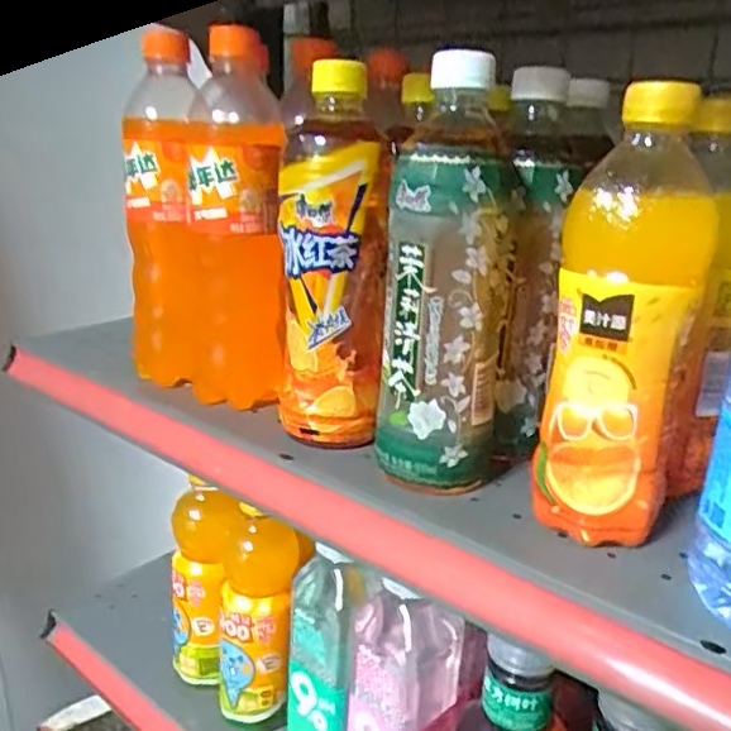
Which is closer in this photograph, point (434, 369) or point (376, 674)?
point (434, 369)

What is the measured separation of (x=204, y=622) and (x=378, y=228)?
1.222 feet

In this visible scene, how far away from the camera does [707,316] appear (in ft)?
1.163

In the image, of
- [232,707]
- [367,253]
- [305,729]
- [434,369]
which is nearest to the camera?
[434,369]

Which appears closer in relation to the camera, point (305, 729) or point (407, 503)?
point (407, 503)

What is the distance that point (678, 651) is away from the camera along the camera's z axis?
0.276 meters

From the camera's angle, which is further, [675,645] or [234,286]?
[234,286]

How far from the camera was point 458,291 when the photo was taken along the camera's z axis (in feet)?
1.138

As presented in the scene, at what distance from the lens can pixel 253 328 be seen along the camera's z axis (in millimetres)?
465

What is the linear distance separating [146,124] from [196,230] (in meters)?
0.088

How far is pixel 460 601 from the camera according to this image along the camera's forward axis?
335 millimetres

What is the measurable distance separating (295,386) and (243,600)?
0.659 ft

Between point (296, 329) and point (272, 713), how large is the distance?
32.9 centimetres

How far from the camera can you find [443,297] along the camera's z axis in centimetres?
34.8

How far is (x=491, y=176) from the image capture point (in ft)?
1.112

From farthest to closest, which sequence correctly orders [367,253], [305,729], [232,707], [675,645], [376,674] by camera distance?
[232,707], [305,729], [376,674], [367,253], [675,645]

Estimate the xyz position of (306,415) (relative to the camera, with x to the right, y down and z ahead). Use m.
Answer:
(-0.035, 0.030, 0.419)

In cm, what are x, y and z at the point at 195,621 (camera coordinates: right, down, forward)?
(-14.1, 21.2, 58.7)

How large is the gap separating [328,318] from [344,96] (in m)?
0.125

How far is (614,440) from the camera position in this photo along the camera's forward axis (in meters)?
0.319

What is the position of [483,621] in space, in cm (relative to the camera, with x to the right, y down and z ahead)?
(5.5, 11.8, 32.6)

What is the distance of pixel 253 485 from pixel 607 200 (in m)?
0.251

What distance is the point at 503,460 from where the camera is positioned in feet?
1.383
